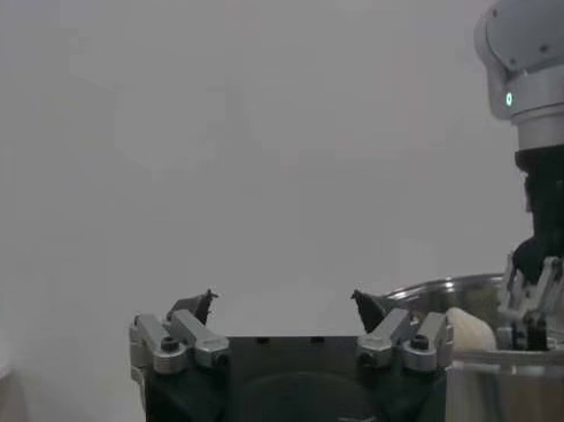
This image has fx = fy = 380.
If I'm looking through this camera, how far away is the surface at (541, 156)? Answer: around 30.1 centimeters
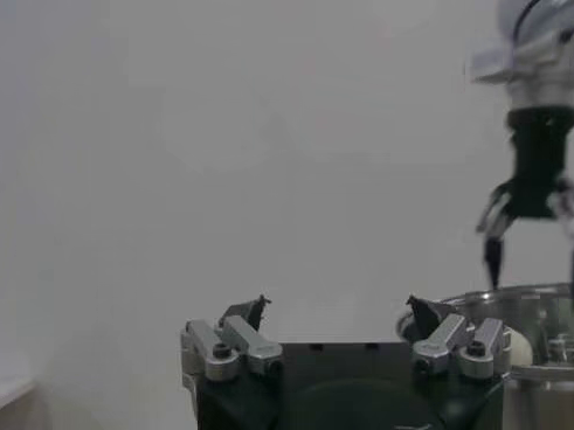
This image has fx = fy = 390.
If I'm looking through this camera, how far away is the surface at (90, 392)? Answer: around 69.9 centimeters
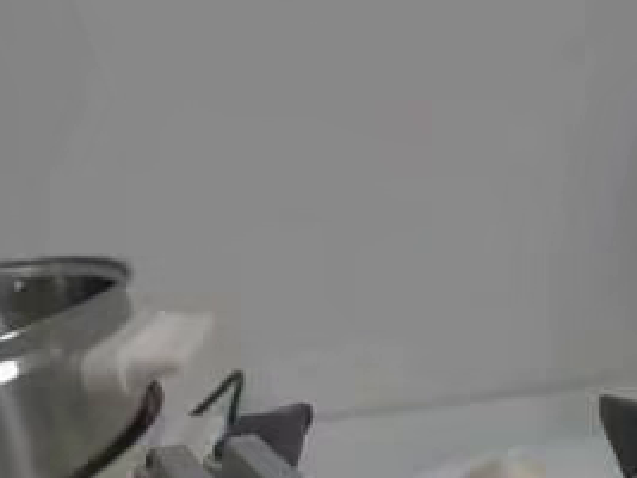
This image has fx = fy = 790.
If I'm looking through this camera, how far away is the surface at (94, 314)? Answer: around 38.7 centimeters
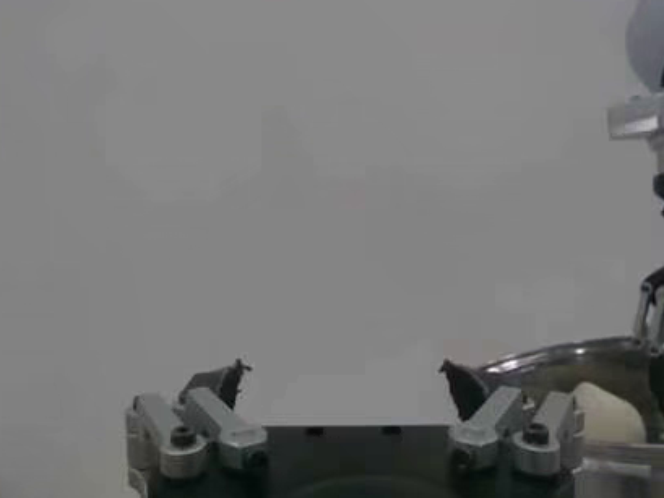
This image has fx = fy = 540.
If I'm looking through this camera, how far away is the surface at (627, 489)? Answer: around 27.7 centimeters
